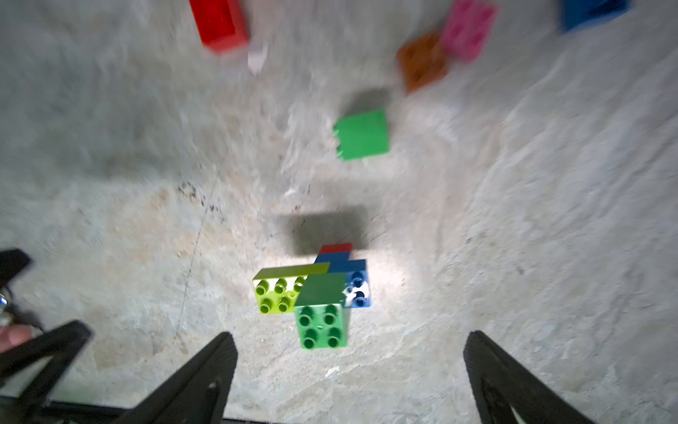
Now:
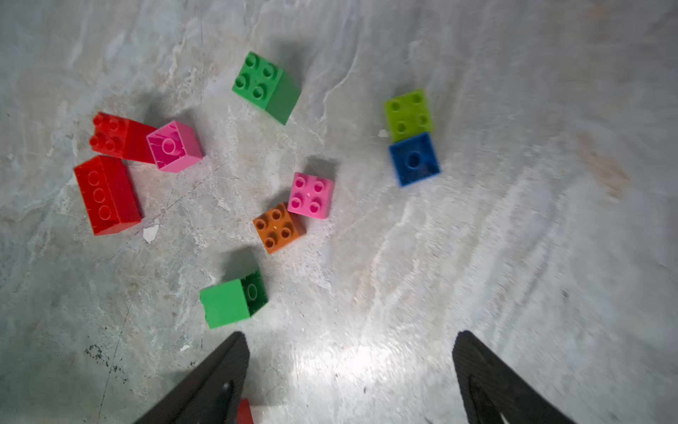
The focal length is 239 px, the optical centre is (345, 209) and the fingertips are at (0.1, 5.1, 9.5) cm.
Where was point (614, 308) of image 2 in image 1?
out of view
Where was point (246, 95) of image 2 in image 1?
out of view
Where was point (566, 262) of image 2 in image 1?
out of view
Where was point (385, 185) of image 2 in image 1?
[543, 30]
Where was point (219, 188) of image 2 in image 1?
[347, 14]
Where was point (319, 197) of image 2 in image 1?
[479, 31]
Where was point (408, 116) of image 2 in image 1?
out of view
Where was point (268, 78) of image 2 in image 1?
out of view
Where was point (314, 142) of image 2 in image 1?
out of view
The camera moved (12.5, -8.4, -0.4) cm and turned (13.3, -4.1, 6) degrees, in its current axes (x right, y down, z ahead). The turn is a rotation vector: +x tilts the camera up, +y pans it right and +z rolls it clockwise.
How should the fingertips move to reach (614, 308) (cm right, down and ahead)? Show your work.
In image 1: out of view, so can't triangulate
Estimated depth ≈ 19.0 cm
Right of the camera ≈ 21.6 cm
Down from the camera ≈ 7.4 cm
From the fingertips = (right, down, depth) - fingertips = (21.6, 7.4, 19.0) - (0.1, 5.1, 9.5) = (21.5, 2.3, 9.5) cm
Between the fingers? no
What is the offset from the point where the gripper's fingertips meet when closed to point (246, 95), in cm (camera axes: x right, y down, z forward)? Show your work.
In image 1: out of view, so can't triangulate
Estimated depth ≈ 18.6 cm
Right of the camera ≈ -7.8 cm
Down from the camera ≈ -8.3 cm
From the fingertips = (right, down, depth) - fingertips = (-7.8, -8.3, 18.6) - (0.1, 5.1, 9.5) = (-7.9, -13.4, 9.1) cm
Between the fingers? no
